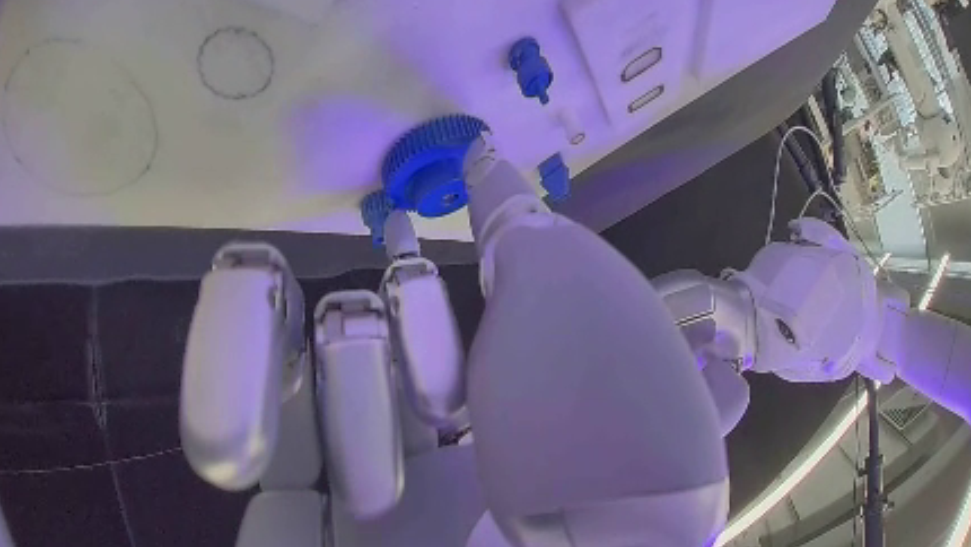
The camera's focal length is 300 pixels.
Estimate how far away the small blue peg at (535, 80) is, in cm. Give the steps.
Physical size ≈ 2.3 cm
Opposite edges: (517, 42), (547, 103)
Apparent size = √((547 - 517)² + (103 - 42)²) = 68 px
Distance = focal length · physical size / apparent size = 300 · 2.3 / 68 = 10.1 cm
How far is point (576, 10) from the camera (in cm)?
9.4
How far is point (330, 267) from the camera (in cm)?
23.4
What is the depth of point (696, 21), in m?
0.116
